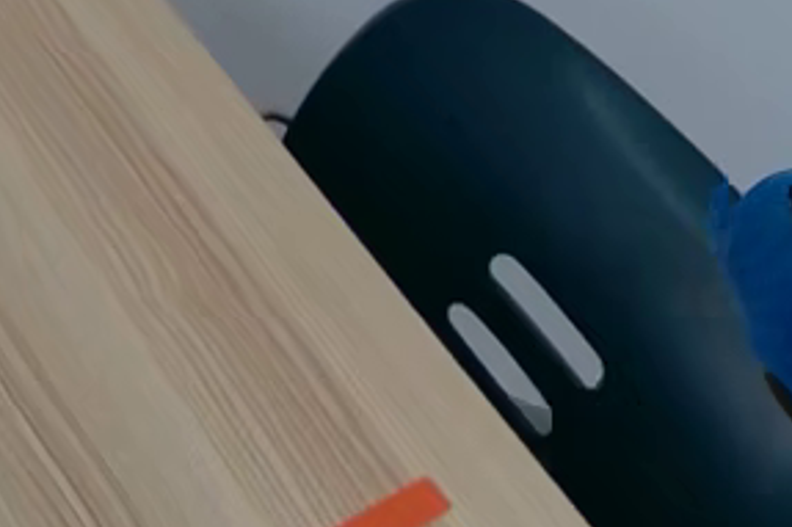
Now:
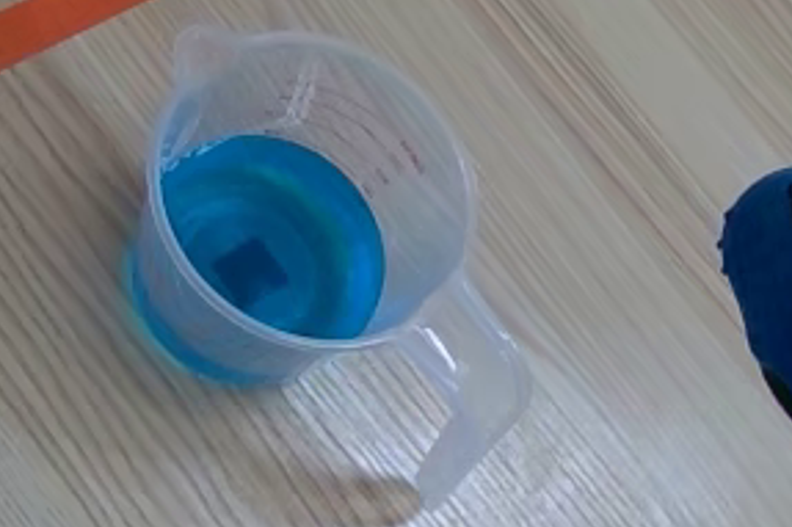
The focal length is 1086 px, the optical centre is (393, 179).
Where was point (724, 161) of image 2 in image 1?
out of view
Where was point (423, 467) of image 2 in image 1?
out of view
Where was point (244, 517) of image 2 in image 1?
out of view
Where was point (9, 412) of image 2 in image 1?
out of view
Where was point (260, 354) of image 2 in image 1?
out of view
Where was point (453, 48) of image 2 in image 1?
out of view
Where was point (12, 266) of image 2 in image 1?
out of view
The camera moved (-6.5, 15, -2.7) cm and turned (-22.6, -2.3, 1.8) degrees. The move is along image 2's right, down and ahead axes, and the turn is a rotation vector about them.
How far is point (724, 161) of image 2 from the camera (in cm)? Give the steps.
In image 1: out of view, so can't triangulate
Estimated depth ≈ 47.3 cm
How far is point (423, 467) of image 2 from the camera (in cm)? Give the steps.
In image 1: out of view, so can't triangulate
Estimated depth ≈ 36.4 cm
